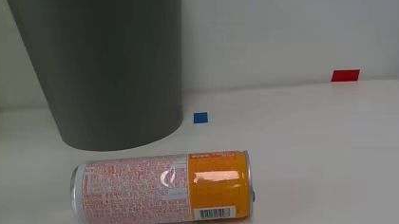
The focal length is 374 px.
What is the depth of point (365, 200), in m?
0.312
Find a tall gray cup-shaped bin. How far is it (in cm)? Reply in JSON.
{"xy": [101, 22], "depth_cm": 34.8}
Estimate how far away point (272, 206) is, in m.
0.312
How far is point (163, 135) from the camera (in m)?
0.445
